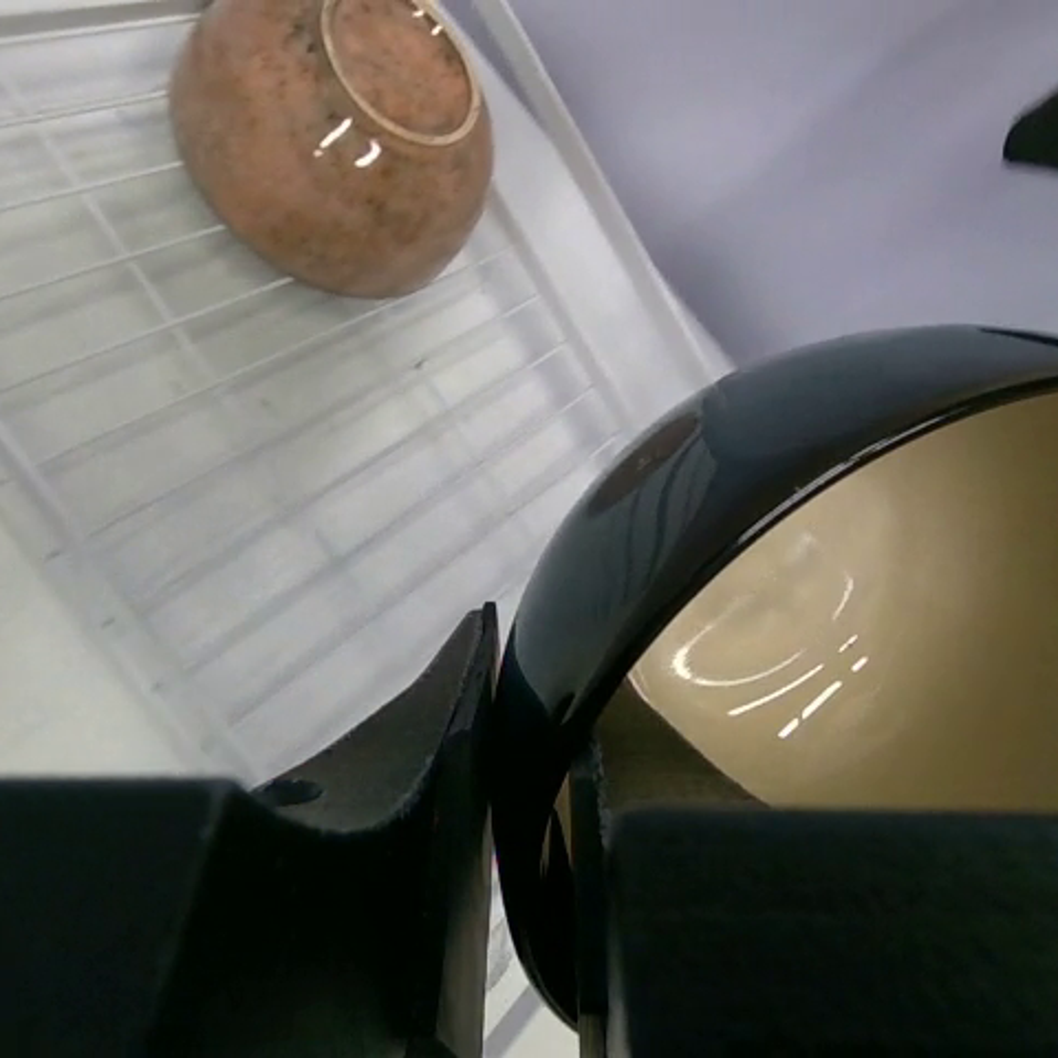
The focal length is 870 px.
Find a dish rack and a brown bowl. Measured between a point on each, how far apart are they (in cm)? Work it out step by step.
Dish rack: pixel (267, 474), depth ≈ 36.5 cm
Brown bowl: pixel (331, 126), depth ≈ 30.0 cm
Offset across the image ≈ 12.6 cm
Depth offset = 36.5 − 30.0 = 6.5 cm
Straight-line distance = √(offset across the image² + depth offset²) = √(12.6² + 6.5²) = 14.2 cm
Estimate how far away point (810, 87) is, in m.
0.47
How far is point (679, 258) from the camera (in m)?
0.58
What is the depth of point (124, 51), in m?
0.36
